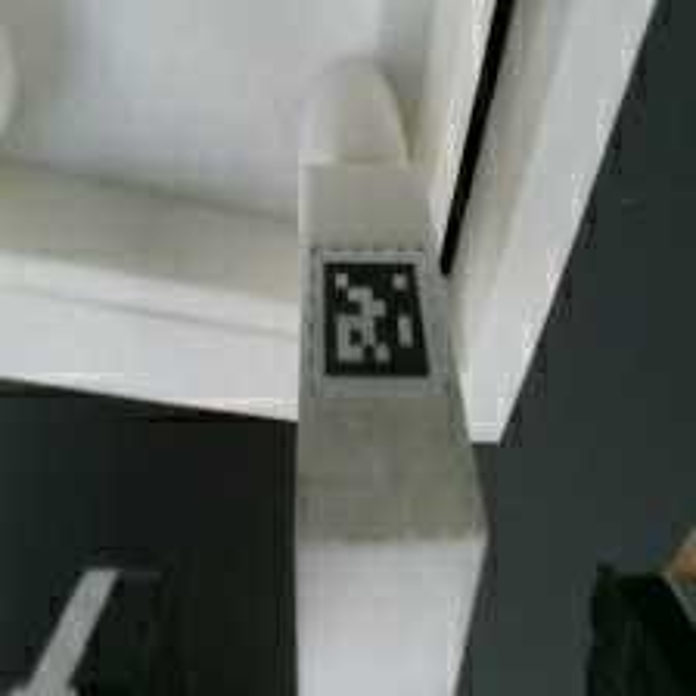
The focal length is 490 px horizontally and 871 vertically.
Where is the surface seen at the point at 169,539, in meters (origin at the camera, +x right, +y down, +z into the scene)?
(-0.085, 0.051, 0.229)

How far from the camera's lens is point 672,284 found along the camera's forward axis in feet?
0.64

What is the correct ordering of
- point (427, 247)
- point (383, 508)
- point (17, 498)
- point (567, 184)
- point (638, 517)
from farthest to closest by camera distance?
point (638, 517) > point (17, 498) > point (567, 184) > point (427, 247) > point (383, 508)

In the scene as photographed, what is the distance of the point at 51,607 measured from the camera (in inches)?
9.52

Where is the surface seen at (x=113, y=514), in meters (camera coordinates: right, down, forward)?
(-0.106, 0.043, 0.219)

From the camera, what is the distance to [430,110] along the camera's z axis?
13.9 cm

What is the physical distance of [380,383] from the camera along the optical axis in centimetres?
9.0

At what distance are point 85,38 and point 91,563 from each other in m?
0.15

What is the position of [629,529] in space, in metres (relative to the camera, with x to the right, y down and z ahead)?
(0.145, 0.055, 0.258)

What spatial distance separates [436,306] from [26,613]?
241 mm

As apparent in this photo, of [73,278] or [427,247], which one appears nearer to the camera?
[427,247]

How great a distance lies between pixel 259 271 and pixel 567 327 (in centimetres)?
12.6

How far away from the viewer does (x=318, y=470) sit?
0.08 m

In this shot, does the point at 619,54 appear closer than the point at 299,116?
Yes

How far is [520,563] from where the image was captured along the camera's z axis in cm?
26.2

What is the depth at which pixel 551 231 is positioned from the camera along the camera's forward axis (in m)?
0.14

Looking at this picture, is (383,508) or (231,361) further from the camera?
(231,361)

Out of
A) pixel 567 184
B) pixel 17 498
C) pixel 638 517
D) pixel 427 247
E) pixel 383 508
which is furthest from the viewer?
pixel 638 517

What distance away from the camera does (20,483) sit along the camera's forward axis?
20.7 cm

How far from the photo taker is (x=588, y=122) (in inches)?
5.13

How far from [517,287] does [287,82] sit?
7.8 centimetres

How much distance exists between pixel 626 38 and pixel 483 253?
4.9 cm
